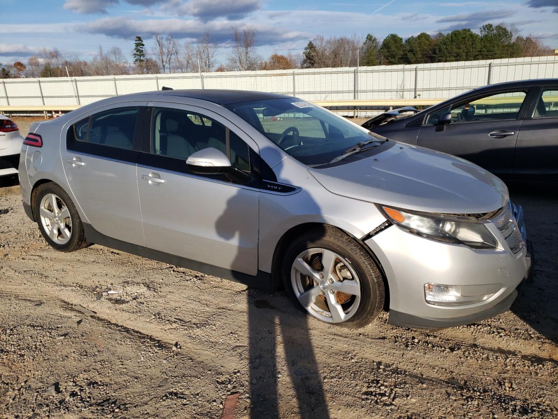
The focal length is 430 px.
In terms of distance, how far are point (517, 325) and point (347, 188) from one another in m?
1.65

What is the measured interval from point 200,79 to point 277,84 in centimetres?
457

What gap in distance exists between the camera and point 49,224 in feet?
15.1

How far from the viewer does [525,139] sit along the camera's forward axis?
5.74m

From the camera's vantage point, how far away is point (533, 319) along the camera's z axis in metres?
3.24

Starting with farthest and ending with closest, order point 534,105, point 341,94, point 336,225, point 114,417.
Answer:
point 341,94 → point 534,105 → point 336,225 → point 114,417

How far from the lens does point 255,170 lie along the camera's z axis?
3.23 metres

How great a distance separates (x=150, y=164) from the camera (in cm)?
367

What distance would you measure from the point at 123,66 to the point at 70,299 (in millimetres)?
58835

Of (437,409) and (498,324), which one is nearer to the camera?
(437,409)

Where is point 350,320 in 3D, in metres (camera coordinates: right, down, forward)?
(0.50, 0.79, 3.06)

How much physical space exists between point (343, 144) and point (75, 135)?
103 inches

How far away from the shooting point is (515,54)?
30.3m

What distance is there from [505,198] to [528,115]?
3366 millimetres

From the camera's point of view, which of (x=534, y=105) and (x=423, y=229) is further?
(x=534, y=105)

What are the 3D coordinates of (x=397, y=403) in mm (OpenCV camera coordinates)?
(666, 1088, 2436)

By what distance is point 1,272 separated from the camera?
14.1ft

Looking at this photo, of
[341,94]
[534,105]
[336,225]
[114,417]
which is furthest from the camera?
[341,94]

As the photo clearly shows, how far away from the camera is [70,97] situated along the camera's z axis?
26.6 metres

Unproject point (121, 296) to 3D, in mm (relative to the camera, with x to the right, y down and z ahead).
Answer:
(-1356, 748, 3723)

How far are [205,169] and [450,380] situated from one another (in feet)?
7.18

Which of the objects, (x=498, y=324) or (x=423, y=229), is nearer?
(x=423, y=229)

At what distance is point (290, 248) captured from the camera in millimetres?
3141
